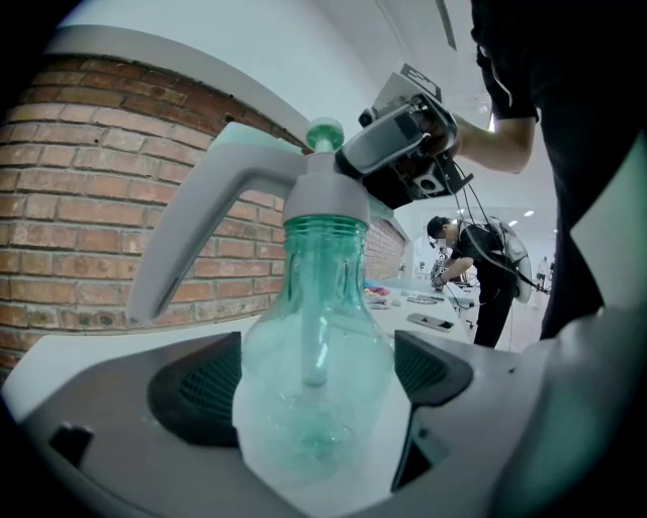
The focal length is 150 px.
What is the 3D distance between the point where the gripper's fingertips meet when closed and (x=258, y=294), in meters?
0.429

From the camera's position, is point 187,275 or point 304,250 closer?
point 304,250

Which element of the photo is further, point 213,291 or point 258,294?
point 258,294

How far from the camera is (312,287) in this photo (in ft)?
0.236

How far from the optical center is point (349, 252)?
0.079m

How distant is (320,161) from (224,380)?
0.140 meters

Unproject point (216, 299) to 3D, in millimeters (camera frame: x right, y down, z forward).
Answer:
(-293, 110, 365)

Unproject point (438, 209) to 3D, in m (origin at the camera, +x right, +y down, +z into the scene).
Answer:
(2.771, -1.213, 3.052)

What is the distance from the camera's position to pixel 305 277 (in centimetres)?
7.4

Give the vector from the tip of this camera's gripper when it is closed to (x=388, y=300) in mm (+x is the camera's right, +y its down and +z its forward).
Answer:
(322, 151, 605)

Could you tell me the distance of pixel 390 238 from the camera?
1855 millimetres

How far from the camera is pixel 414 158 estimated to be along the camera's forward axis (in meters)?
0.132

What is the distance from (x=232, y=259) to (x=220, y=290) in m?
0.094

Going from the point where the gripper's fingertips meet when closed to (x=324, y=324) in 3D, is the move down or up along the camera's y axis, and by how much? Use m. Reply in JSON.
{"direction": "up", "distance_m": 0.024}

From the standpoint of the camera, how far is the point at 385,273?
1801 millimetres

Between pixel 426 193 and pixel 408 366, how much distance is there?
7.28 inches

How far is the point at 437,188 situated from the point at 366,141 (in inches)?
4.40

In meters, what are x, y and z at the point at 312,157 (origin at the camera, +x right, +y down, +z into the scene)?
(-0.007, -0.072, 0.094)

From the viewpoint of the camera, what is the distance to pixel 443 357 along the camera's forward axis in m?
0.045

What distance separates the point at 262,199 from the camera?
1.529ft

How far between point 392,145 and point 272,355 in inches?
5.70

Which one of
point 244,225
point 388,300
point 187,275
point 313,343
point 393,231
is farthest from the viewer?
point 393,231

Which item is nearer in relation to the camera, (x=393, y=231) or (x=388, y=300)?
(x=388, y=300)

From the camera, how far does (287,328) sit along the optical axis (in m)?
0.068

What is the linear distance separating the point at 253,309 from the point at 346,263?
47.4 centimetres

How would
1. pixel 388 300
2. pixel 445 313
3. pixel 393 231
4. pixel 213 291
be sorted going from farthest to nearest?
pixel 393 231
pixel 388 300
pixel 445 313
pixel 213 291

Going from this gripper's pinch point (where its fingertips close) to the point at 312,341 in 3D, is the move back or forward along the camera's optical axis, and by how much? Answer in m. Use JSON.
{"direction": "back", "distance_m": 0.046}
